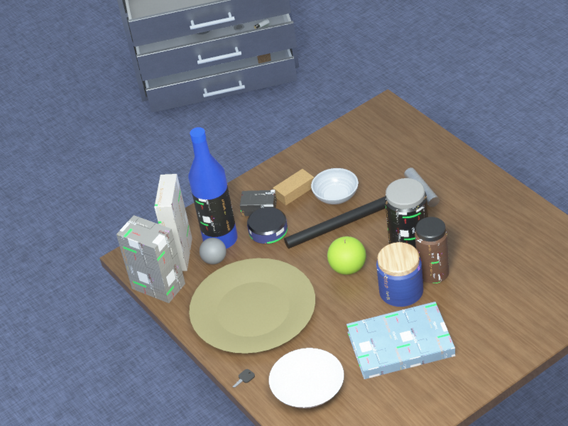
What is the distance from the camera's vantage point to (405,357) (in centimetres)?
261.2

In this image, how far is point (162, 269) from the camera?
2.762 m

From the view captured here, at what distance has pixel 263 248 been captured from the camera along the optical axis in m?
2.906

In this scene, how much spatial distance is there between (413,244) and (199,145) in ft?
1.586

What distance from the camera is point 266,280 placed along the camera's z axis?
9.279ft

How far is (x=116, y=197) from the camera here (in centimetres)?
412.5

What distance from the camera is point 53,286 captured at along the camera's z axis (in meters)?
3.884

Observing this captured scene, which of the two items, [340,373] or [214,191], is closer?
[340,373]

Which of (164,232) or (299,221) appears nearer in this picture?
(164,232)

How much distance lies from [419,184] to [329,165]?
1.152 feet

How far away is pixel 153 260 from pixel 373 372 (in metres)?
0.500

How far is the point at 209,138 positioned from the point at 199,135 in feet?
5.072

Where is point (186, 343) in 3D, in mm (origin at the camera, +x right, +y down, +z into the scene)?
(-196, 261, 2738)

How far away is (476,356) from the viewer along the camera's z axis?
2.625 metres

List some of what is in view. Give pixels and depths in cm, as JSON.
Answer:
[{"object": "bowl", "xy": [306, 378], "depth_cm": 263.2}, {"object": "jar", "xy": [400, 275], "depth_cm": 267.3}]

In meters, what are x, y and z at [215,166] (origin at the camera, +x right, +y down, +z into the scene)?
(-0.140, -0.095, 2.788)

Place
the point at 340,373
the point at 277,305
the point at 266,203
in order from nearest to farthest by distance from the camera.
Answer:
the point at 340,373, the point at 277,305, the point at 266,203

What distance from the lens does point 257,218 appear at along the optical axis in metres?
2.923
